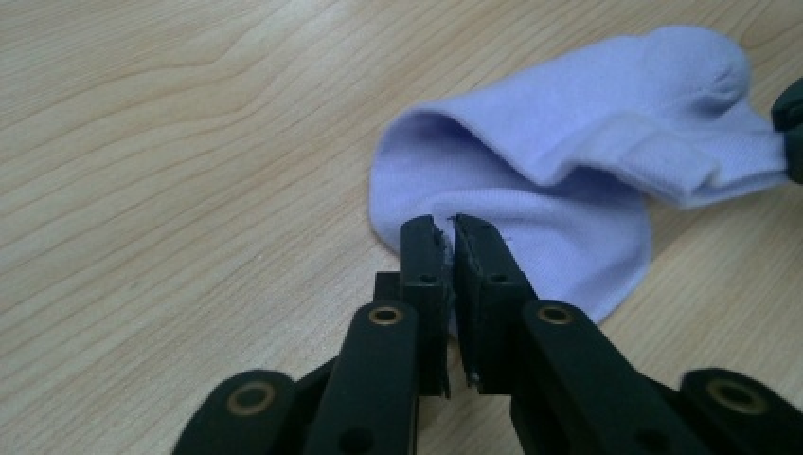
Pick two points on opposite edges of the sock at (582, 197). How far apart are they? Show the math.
Physical span ≈ 7.0 cm
Edge pixels: (538, 67), (619, 302)
Apparent span = sqrt((619 - 538)^2 + (302 - 67)^2) = 249 px
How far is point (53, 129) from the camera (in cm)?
12.7
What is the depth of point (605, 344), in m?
0.06
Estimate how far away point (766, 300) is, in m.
0.12
